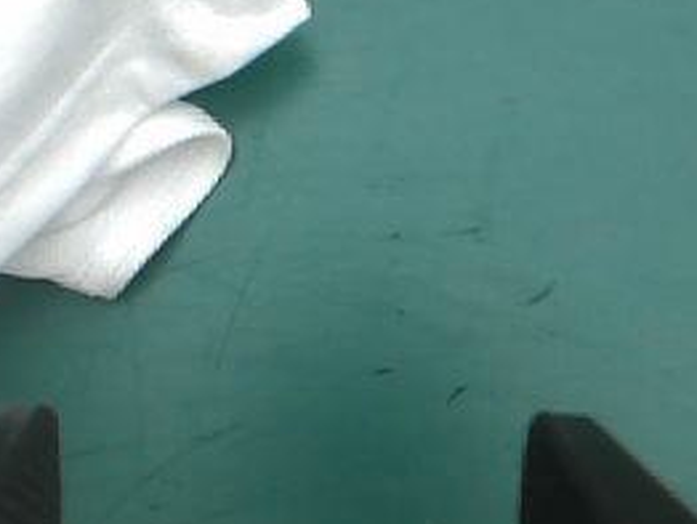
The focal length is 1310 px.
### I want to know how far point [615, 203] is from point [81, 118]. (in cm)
13.5 cm

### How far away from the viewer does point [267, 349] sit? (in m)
0.332 m

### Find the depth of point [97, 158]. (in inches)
12.2 in

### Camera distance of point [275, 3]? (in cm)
31.7 cm

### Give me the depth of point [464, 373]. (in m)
0.331 m

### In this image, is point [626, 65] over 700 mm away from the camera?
no

